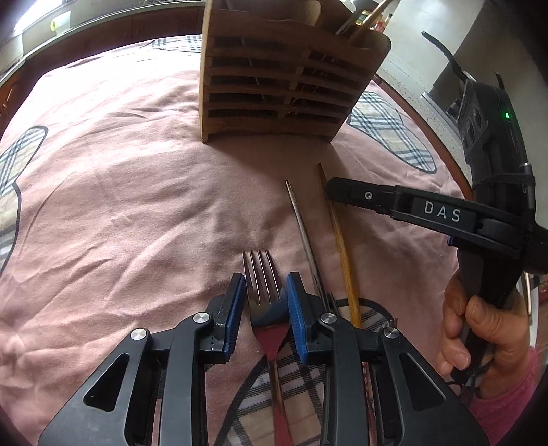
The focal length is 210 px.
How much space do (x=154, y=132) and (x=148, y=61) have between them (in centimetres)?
21.4

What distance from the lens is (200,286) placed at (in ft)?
0.389

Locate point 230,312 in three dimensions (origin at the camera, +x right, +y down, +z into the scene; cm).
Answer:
(-1.5, 3.8, 8.7)

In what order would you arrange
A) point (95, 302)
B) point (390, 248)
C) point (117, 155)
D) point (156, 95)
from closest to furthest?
point (95, 302), point (117, 155), point (390, 248), point (156, 95)

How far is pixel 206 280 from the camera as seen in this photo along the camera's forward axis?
12.1 cm

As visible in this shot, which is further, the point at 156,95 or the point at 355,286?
the point at 156,95

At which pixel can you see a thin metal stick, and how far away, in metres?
(301,223), 0.153 metres

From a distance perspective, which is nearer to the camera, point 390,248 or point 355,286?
point 355,286

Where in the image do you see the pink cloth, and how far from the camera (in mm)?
[113, 192], 128 mm

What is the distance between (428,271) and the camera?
0.167m

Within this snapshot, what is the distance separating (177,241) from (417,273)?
21.2 centimetres

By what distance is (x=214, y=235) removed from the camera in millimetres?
136

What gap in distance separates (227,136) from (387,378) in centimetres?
20.1

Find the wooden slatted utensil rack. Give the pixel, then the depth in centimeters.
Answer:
(284, 86), 14.2 centimeters

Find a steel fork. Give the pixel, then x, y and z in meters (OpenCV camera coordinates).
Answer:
[262,285], at (-0.001, 0.037, 0.128)

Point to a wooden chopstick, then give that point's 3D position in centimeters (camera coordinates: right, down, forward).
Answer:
(337,237), at (5.7, 0.9, 15.7)

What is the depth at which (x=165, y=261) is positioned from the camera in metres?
0.119

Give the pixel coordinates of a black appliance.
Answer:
(490,117)

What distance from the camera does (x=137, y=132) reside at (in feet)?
0.520

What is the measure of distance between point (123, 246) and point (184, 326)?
76mm

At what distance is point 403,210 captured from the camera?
0.375 feet

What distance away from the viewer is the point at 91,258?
0.104 m

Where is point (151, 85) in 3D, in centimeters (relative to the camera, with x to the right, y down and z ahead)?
(-14.1, -17.5, 19.5)
